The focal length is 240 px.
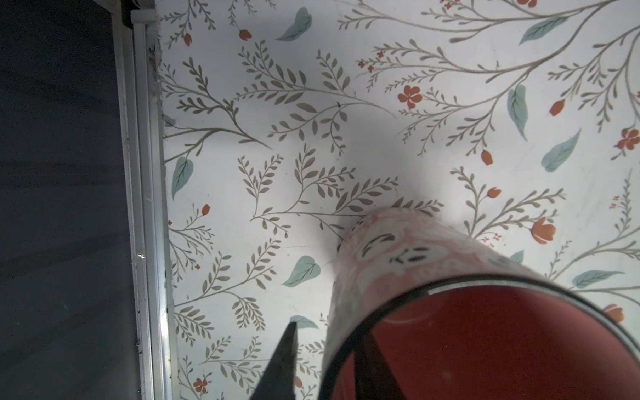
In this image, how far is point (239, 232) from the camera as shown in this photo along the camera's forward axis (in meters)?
0.188

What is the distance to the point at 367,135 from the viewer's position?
170 mm

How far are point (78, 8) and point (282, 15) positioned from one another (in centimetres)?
18.0

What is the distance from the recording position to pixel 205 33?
175 mm

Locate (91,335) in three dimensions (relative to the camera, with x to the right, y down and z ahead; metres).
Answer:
(-0.201, 0.111, 0.214)

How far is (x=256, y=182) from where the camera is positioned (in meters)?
0.182

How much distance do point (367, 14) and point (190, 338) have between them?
0.271 metres

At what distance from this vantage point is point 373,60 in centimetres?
16.4

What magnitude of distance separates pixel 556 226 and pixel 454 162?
81 mm

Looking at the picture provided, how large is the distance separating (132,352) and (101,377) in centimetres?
3.0

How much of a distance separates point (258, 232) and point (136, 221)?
14.7 cm

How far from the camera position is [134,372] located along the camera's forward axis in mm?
255

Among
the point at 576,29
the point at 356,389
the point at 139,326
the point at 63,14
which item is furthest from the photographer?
the point at 139,326

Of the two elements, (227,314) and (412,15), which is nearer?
(412,15)

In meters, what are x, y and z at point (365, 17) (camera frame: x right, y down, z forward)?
(0.031, -0.117, 0.162)

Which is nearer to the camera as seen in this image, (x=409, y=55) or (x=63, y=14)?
(x=409, y=55)

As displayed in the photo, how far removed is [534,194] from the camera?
16.1cm

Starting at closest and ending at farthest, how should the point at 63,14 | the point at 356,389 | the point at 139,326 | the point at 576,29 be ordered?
the point at 356,389 → the point at 576,29 → the point at 63,14 → the point at 139,326

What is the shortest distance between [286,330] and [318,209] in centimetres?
10.0

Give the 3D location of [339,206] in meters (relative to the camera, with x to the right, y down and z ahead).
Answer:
(0.014, 0.004, 0.177)

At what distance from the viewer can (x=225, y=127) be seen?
0.181m

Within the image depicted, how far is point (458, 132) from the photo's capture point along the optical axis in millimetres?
162

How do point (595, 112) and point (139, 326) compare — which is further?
point (139, 326)
